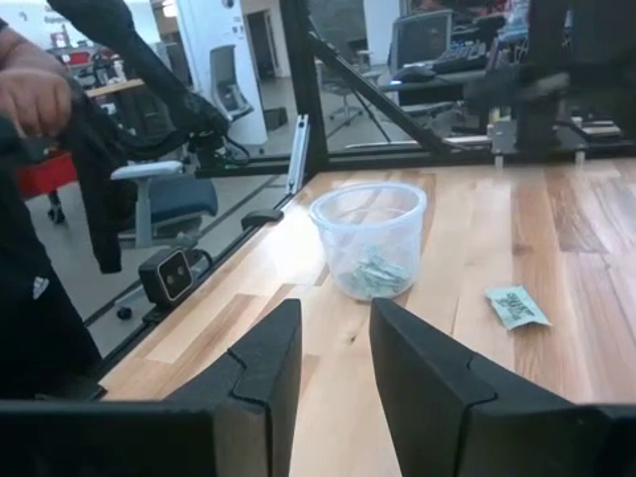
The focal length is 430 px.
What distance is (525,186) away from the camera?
60.1 centimetres

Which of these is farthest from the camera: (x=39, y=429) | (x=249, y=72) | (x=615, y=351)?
(x=249, y=72)

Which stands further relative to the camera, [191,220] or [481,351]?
[191,220]

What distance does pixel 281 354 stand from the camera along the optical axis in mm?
74

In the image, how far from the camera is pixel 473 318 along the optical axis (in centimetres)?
35.6

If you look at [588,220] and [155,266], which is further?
[588,220]

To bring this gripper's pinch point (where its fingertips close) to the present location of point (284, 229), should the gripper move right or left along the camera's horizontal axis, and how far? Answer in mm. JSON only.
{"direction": "left", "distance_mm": 51}

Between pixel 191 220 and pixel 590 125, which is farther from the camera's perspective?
pixel 191 220

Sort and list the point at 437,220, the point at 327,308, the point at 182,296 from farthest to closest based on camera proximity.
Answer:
the point at 437,220, the point at 182,296, the point at 327,308

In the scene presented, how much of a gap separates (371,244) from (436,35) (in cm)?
290.0

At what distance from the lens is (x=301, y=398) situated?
0.305m

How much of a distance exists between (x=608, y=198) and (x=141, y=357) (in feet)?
1.790

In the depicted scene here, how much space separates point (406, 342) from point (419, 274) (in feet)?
1.182

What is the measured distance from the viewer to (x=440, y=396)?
0.223 feet

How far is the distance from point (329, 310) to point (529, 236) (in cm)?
23.6

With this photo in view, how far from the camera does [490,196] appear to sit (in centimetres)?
58.6

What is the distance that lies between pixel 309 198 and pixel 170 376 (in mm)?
409

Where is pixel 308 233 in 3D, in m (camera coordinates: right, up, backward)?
(-0.014, 0.006, -0.568)

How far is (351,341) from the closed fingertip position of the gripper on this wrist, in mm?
254

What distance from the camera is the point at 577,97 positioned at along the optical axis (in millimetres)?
244

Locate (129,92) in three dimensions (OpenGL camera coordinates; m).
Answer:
(-1.257, 0.974, -2.796)

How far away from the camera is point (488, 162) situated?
71.0cm

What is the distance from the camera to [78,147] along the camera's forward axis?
1.500m

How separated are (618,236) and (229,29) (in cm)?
460.8

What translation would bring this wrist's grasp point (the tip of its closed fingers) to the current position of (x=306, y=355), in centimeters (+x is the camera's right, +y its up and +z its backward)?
(-1.4, -7.5, -23.5)

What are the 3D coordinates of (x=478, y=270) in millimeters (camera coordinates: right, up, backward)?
(154, -31, -423)

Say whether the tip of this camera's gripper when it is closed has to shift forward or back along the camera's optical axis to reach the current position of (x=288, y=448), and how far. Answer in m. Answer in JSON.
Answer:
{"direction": "back", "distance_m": 0.030}
